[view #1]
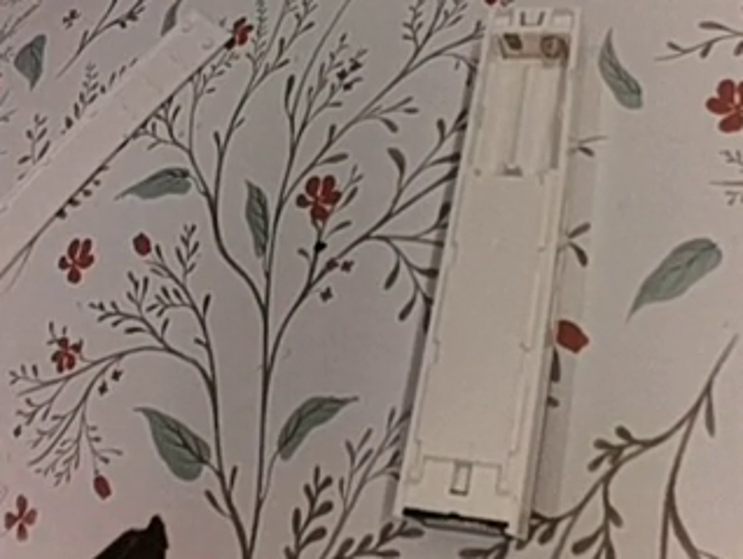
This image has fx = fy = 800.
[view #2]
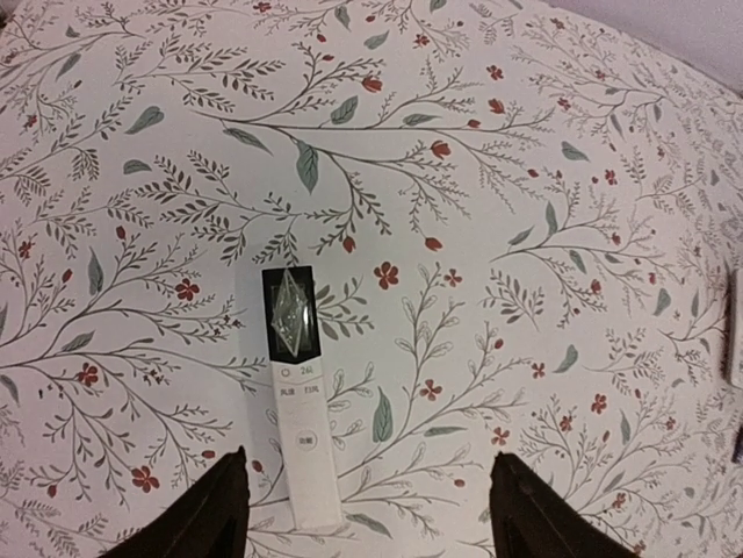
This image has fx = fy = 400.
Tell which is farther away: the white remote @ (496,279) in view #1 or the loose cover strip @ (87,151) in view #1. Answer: The loose cover strip, it's more distant.
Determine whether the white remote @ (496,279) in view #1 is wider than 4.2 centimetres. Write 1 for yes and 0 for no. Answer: 0
